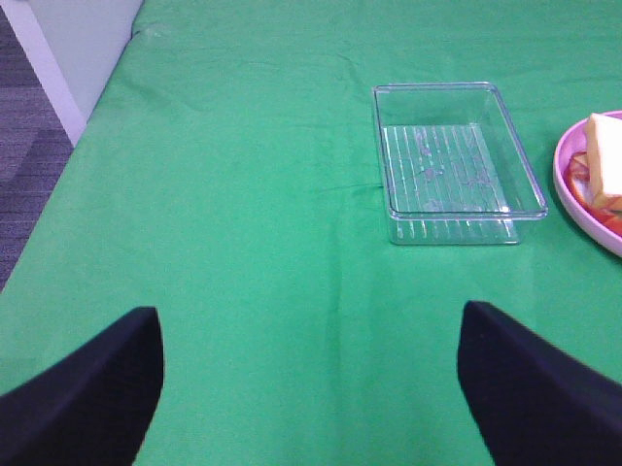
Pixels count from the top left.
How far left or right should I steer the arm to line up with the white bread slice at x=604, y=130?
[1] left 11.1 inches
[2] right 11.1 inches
2
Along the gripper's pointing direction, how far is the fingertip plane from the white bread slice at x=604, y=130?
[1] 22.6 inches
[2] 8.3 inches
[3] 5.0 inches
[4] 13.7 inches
4
